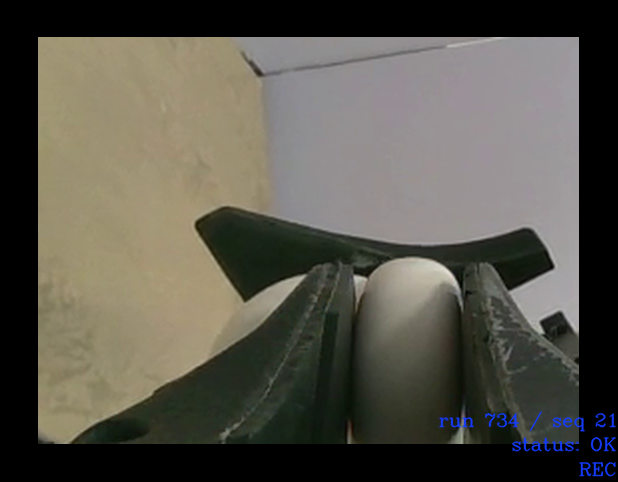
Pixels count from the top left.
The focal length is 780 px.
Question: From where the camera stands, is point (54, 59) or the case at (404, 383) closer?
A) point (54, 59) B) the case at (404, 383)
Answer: B

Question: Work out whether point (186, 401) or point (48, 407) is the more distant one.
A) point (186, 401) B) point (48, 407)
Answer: B

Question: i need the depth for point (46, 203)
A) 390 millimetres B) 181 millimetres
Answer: A

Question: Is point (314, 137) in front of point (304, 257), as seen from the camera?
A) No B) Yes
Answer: A

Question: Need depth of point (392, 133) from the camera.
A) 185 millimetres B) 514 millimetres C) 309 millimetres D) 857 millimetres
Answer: D

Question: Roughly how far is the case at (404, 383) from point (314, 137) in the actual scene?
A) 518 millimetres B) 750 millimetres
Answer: B

